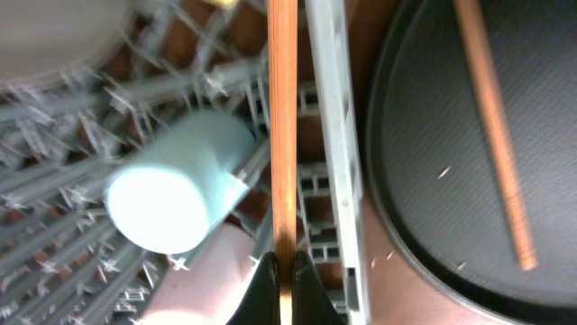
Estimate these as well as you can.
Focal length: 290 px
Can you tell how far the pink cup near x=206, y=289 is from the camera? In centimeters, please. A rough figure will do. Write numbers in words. Twenty centimetres.
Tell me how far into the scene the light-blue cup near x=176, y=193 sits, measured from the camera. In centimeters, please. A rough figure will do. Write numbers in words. Fifteen centimetres.
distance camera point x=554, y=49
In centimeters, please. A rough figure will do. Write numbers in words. Nineteen centimetres.
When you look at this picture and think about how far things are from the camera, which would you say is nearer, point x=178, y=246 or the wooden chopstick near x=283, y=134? The wooden chopstick near x=283, y=134.
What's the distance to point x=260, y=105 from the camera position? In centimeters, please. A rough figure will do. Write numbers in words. Twenty-three centimetres.
